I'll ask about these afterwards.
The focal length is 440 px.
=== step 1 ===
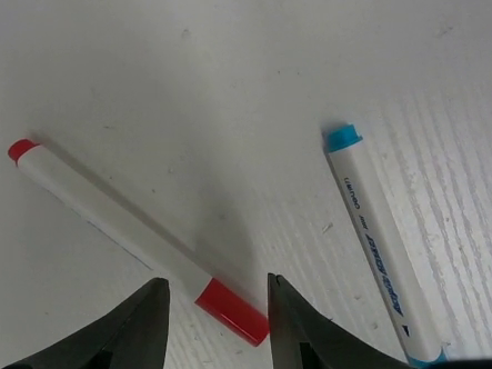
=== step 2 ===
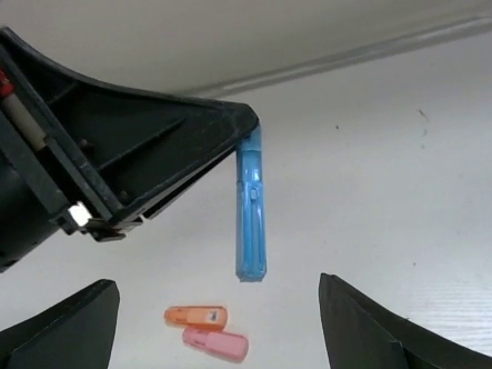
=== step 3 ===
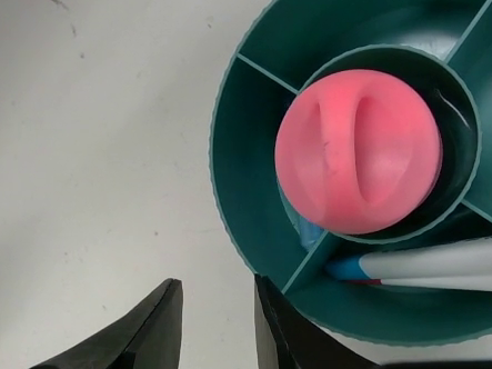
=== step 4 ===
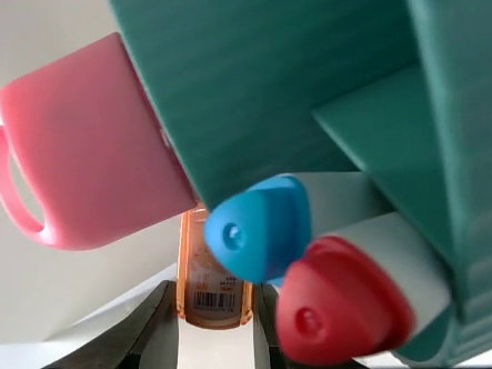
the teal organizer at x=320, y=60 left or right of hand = right
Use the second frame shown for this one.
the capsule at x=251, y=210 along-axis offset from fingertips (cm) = 6.3
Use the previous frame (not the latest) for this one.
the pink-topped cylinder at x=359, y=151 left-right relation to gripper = right
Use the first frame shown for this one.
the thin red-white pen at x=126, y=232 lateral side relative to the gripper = left
